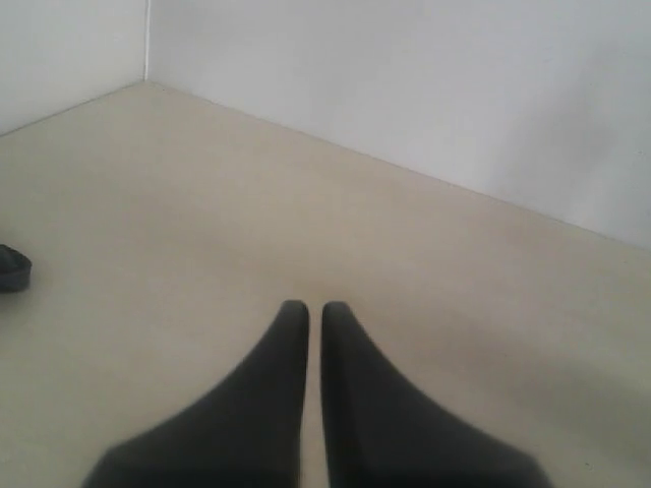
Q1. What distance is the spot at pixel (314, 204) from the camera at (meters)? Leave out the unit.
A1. 0.545

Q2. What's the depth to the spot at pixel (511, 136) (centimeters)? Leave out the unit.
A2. 60.1

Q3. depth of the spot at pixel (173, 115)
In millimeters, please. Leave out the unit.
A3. 656

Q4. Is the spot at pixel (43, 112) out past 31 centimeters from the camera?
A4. yep

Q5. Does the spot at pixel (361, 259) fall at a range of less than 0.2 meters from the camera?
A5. nope

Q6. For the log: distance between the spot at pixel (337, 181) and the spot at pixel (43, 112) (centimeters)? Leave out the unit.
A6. 34.5

